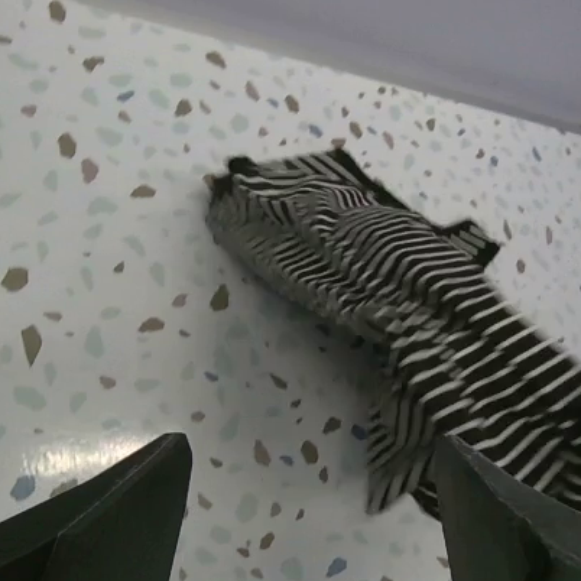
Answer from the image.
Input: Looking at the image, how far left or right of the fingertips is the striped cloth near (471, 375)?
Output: Roughly 70 mm right.
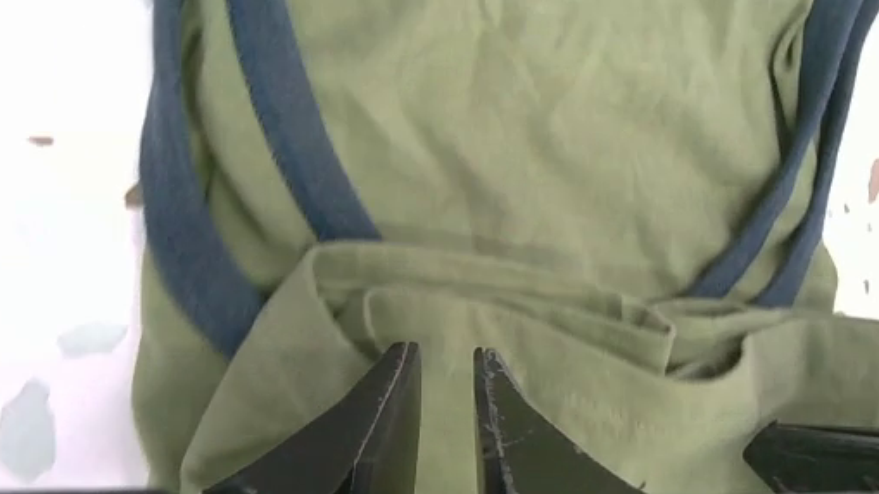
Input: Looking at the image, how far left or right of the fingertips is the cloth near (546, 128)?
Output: Roughly 29 mm right.
